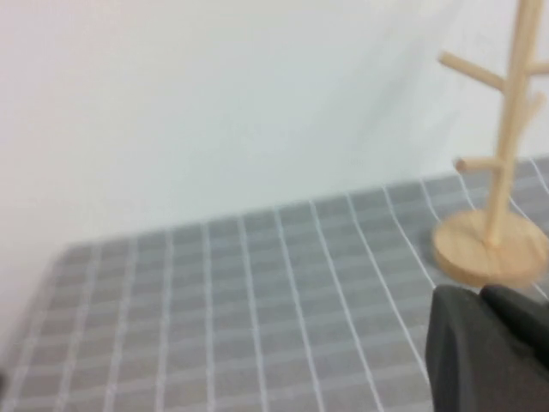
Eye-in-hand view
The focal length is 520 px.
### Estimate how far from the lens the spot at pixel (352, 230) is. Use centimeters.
about 67.7 centimeters

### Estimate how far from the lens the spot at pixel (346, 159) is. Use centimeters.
about 69.7 centimeters

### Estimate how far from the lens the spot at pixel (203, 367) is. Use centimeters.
about 53.5 centimeters

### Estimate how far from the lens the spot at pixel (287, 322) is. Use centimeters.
about 56.6 centimeters

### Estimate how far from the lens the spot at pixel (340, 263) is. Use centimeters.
about 62.9 centimeters

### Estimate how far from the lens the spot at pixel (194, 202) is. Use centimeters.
about 71.7 centimeters

